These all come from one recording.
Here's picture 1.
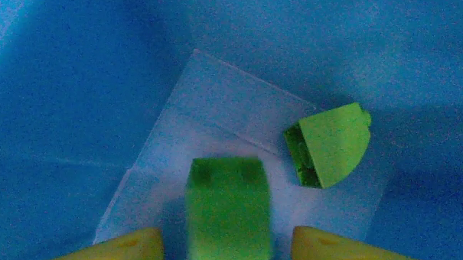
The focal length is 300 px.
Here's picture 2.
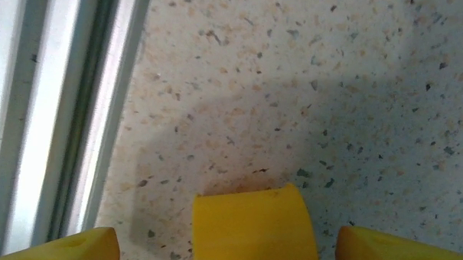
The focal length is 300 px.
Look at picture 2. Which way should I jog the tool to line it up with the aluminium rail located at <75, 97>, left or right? left
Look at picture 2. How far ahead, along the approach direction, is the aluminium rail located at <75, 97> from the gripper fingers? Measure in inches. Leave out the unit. 1.2
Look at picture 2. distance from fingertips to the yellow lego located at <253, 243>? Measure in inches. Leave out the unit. 0.5
